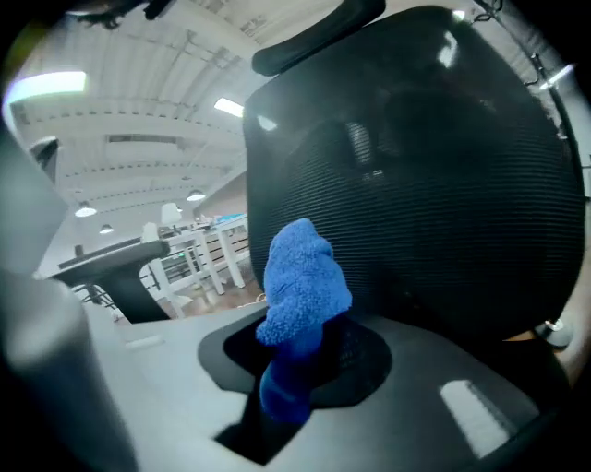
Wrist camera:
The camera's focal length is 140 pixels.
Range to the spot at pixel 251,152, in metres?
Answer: Roughly 0.224 metres
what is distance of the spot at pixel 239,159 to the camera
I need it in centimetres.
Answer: Roughly 314.0 centimetres
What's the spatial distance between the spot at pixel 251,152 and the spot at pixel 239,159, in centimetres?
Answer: Roughly 367.6 centimetres
